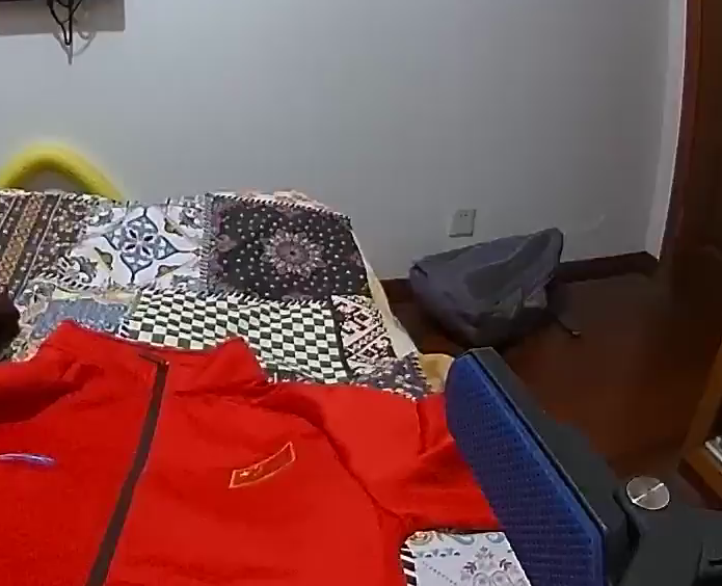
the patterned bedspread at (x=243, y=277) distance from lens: 0.93 m
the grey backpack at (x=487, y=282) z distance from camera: 1.80 m
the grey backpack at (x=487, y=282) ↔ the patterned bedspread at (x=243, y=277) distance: 1.02 m
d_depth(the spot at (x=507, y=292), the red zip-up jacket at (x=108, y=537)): 1.38 m
